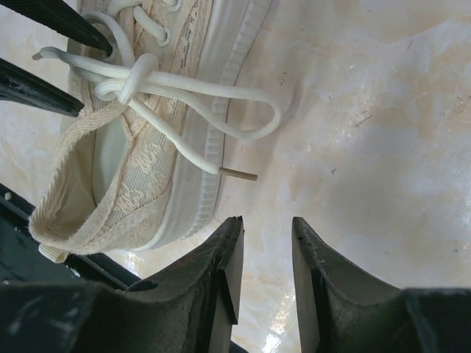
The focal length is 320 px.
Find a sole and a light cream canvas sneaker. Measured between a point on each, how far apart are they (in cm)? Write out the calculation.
Sole: pixel (238, 15), depth ≈ 14.6 cm
Light cream canvas sneaker: pixel (129, 198), depth ≈ 15.8 cm
Gap in the image plane ≈ 10.2 cm
Depth gap = 15.8 - 14.6 = 1.2 cm
Total distance = sqrt(gap in the image plane^2 + depth gap^2) = sqrt(10.2^2 + 1.2^2) = 10.3 cm
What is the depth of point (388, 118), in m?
0.16
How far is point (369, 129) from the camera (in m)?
0.16
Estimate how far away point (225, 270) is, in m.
0.09
